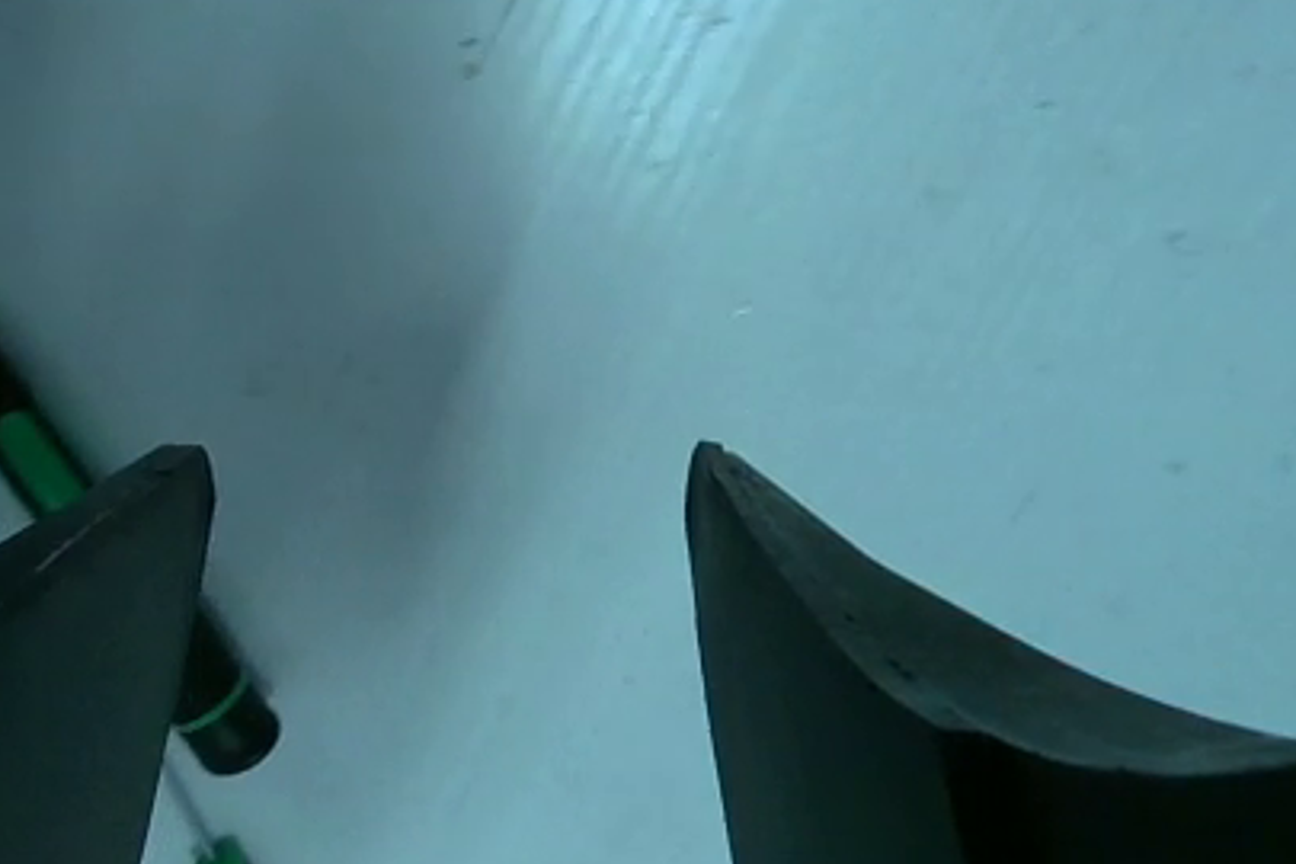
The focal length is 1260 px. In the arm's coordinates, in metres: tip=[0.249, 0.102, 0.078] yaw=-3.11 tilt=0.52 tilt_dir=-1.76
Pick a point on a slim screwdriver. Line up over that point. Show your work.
Slim screwdriver: at (228, 724)
Spot straight below the gripper: (410, 268)
Gap right in the picture ~ -0.037 m
Gap up in the picture ~ -0.085 m
Picture right, in the arm's axes = (cos(yaw), sin(yaw)) = (cos(-3.11), sin(-3.11)) = (-1.000, -0.032)
Picture up, in the arm's axes = (-sin(yaw), cos(yaw)) = (0.032, -1.000)
Move = gap right * picture right + gap up * picture up = -0.037 * (-1.000, -0.032) + (-0.085) * (0.032, -1.000) = (0.034, 0.086) m
Target = tip + move = (0.249, 0.102) + (0.034, 0.086) = (0.283, 0.188) m
Length of the move = sqrt(0.034**2 + 0.086**2) = 0.092 m
Already lined up (within 0.02 m)? 0.092 >= 0.02, so no
